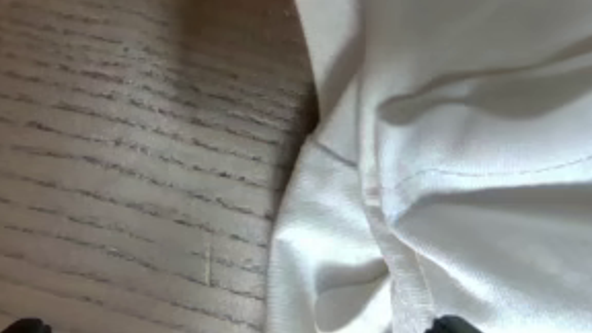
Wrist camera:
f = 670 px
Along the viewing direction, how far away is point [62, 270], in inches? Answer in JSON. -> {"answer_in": 6.2}
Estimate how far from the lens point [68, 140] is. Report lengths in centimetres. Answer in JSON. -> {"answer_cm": 14.5}
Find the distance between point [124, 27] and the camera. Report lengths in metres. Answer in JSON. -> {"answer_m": 0.135}
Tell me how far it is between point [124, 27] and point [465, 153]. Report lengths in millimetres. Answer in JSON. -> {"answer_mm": 73}
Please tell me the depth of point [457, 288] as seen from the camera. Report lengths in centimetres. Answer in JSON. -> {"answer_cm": 14.4}
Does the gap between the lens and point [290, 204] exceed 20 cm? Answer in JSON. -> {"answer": false}
